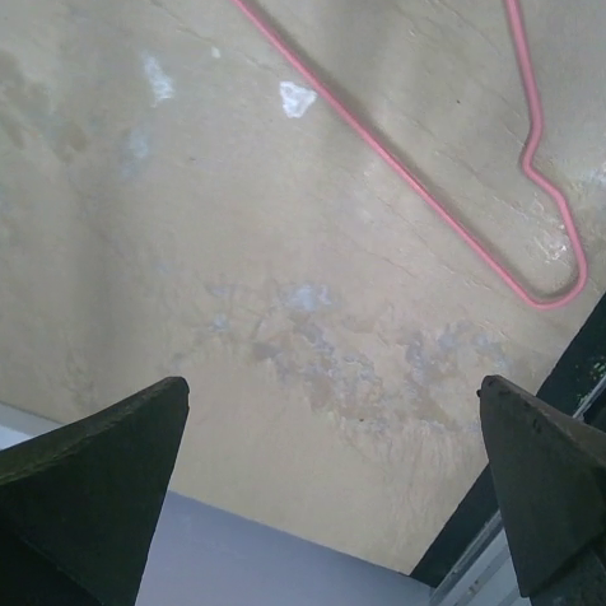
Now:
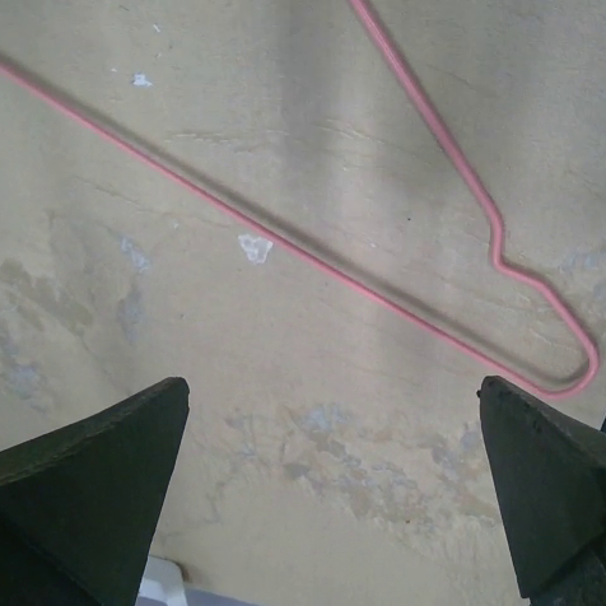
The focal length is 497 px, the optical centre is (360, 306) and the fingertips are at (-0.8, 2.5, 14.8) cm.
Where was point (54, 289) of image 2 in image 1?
[50, 100]
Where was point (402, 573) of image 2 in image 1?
[340, 473]
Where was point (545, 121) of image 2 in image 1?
out of view
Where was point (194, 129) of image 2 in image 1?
out of view
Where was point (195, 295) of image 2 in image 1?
[213, 140]
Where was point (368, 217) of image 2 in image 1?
[419, 90]
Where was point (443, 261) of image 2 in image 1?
[477, 153]
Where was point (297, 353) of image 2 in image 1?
[304, 223]
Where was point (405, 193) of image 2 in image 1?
[462, 74]
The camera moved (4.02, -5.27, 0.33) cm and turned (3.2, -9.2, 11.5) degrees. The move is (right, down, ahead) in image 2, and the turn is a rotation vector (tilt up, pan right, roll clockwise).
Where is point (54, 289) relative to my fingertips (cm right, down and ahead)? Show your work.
Match in image 1: (50, 100)
Lens distortion: small
With the camera's turn undone = (50, 100) rotated by (-3.2, 9.2, -11.5) degrees = (128, 199)
Parallax in y = 199 - 289 = -90 px
Pixels from centre = 199 - 306 = -107 px
Depth = (focal length * move down - pixels from centre * move ahead) / parallax = (497 * (-5.27) - (-107) * 0.33) / (-90) = (-2619.19 - (-35.31)) / (-90) = -2583.88 / (-90) = 28.7 cm
Right of the camera ≈ -17.9 cm
Down from the camera ≈ -1.0 cm
Offset = (right, down, depth) - fingertips = (-17.9, -1.0, 28.7) - (-0.8, 2.5, 14.8) = (-17.1, -3.5, 13.9) cm
Would closing now pinch that exact spot? no
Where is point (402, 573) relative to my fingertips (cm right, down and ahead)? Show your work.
Match in image 1: (340, 473)
Lens distortion: small
With the camera's turn undone = (340, 473) rotated by (-3.2, 9.2, -11.5) degrees = (458, 499)
Parallax in y = 499 - 573 = -74 px
Pixels from centre = 499 - 306 = 193 px
Depth = (focal length * move down - pixels from centre * move ahead) / parallax = (497 * (-5.27) - 193 * 0.33) / (-74) = (-2619.19 - 63.69) / (-74) = -2682.88 / (-74) = 36.3 cm
Right of the camera ≈ 3.1 cm
Down from the camera ≈ 19.8 cm
Offset = (right, down, depth) - fingertips = (3.1, 19.8, 36.3) - (-0.8, 2.5, 14.8) = (3.9, 17.3, 21.5) cm
Would closing now pinch that exact spot? no
